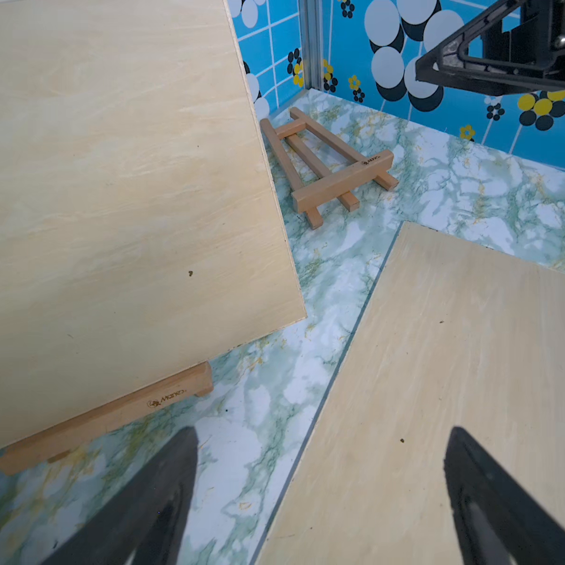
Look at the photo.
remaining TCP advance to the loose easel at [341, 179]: 44.5 centimetres
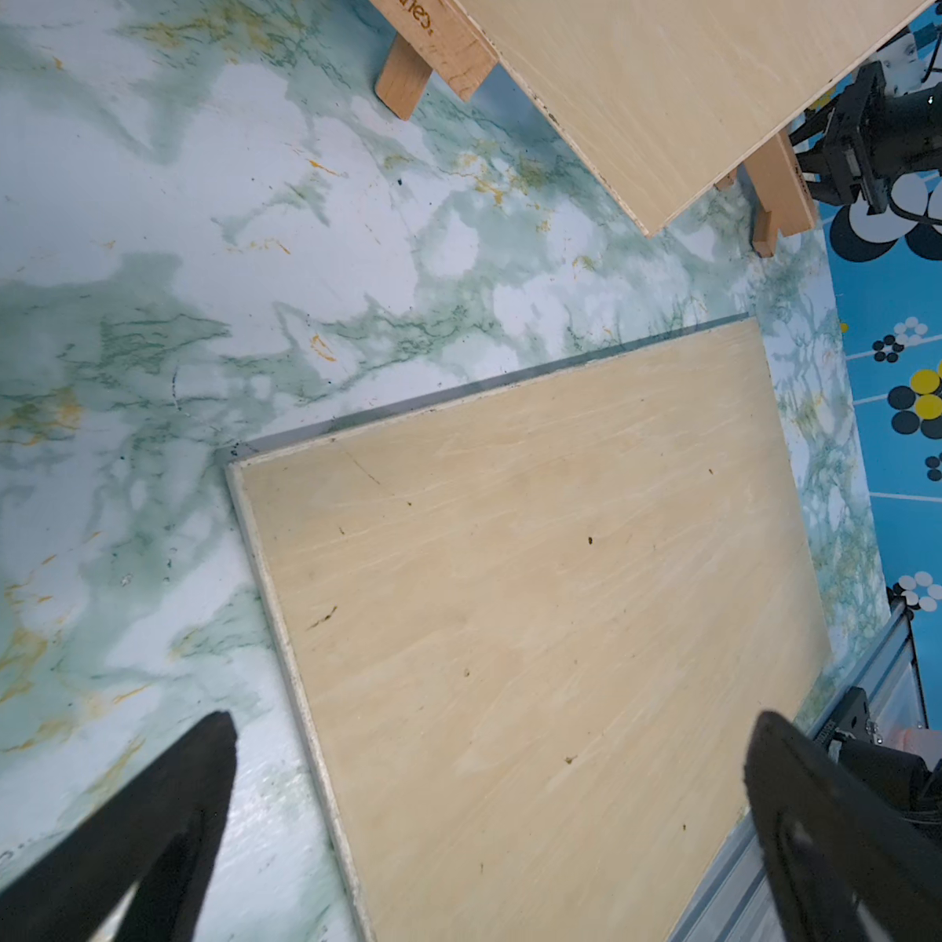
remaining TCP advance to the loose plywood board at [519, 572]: 14.1 centimetres
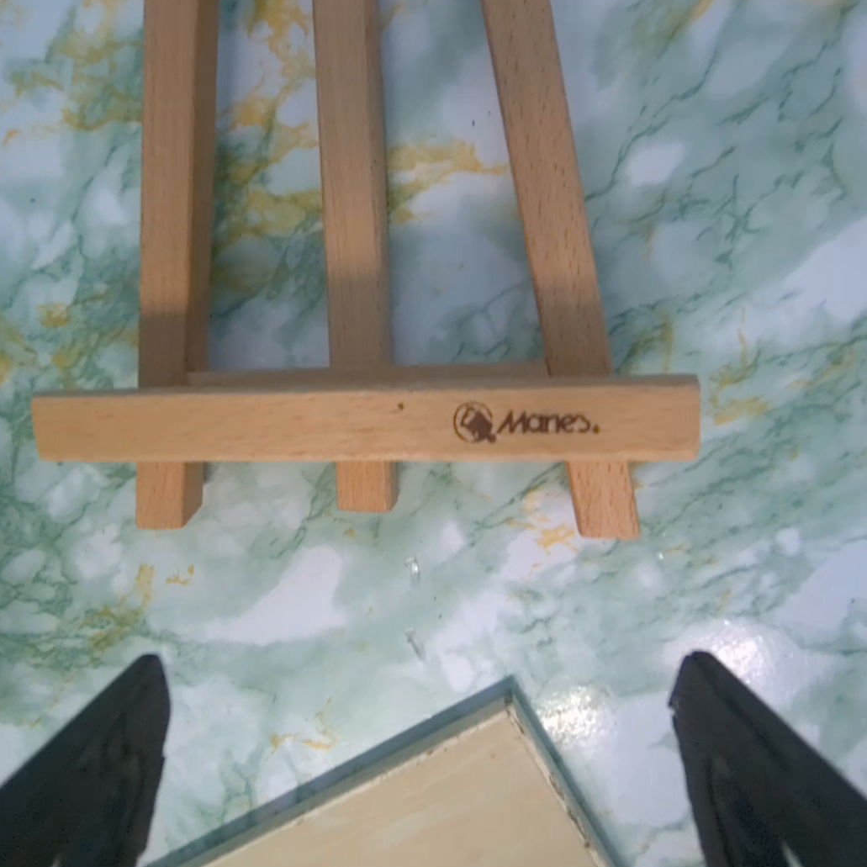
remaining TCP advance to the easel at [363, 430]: 6.7 centimetres
